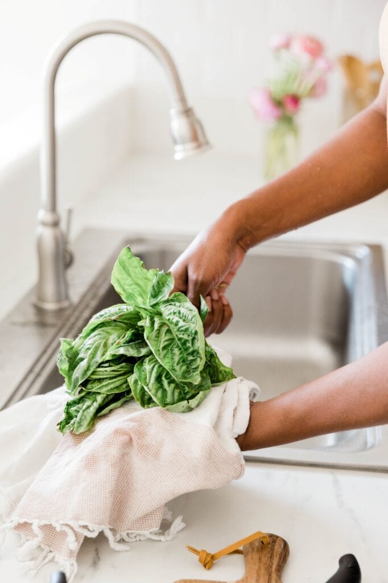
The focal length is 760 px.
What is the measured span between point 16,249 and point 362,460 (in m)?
0.80

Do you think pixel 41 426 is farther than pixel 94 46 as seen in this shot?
No

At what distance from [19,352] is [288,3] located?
4.85 feet

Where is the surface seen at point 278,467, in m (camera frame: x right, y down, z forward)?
(0.10, 0.20, 0.86)

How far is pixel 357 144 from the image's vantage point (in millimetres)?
1040

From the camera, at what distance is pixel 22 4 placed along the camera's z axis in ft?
7.33

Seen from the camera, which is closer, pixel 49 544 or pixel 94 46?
pixel 49 544

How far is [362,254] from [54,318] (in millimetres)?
654

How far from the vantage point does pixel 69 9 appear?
7.36 feet

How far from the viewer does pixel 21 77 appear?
2.29 meters

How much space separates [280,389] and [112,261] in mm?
407

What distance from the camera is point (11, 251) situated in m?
1.39

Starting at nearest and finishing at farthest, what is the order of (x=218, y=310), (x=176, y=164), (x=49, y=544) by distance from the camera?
(x=49, y=544) < (x=218, y=310) < (x=176, y=164)

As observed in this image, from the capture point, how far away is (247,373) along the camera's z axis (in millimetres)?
1453

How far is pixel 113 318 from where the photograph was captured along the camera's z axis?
807mm

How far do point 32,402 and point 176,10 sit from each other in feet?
5.42

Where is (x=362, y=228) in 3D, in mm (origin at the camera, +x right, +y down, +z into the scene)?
(377, -142, 1704)

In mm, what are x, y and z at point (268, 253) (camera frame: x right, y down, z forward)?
(152, -77, 1556)

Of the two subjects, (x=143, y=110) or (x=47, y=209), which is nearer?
(x=47, y=209)

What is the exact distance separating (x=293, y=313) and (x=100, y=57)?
1172 mm

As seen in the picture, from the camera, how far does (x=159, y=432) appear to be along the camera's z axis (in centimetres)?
73

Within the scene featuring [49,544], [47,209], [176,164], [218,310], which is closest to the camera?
[49,544]

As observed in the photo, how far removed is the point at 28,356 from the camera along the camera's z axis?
3.57 ft
